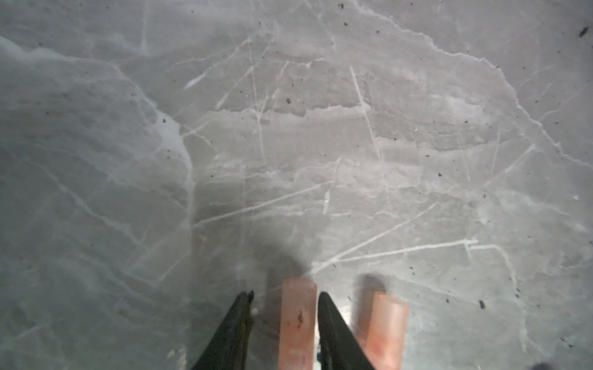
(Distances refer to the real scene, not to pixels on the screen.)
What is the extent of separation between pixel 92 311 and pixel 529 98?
0.245 meters

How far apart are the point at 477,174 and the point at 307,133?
98 millimetres

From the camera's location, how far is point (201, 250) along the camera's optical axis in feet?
0.297

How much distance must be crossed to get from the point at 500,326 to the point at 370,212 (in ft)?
0.312

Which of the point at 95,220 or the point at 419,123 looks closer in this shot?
the point at 95,220

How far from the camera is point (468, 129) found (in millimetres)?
115

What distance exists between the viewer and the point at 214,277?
0.090m

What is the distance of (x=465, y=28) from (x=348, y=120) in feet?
0.293

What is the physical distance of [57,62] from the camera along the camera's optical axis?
0.085m

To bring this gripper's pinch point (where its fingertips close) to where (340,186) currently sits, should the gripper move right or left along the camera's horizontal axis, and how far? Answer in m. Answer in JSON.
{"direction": "right", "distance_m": 0.026}

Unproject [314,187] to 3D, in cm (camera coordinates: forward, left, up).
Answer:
(10.0, -1.3, 0.0)

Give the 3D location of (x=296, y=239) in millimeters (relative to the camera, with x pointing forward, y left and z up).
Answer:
(97, -4, -23)

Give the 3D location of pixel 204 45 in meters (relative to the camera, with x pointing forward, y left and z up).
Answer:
(0.095, 0.038, 0.060)

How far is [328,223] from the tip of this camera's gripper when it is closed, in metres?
0.040

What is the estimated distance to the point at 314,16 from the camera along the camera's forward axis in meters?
0.104

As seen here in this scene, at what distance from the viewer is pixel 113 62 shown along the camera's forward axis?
0.088 metres

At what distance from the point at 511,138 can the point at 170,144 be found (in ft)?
0.602

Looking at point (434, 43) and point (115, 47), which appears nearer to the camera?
point (115, 47)

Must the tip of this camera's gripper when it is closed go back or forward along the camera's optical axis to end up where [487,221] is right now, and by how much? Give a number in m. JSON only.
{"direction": "forward", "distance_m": 0.019}

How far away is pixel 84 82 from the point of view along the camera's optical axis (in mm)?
86

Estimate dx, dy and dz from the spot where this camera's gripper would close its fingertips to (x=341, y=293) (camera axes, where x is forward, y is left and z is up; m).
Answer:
(0.004, -0.026, 0.002)

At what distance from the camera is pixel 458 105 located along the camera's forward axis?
115 mm

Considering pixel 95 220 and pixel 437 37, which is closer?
pixel 95 220

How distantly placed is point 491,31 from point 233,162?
16.3 cm

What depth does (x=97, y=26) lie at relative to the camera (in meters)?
0.088
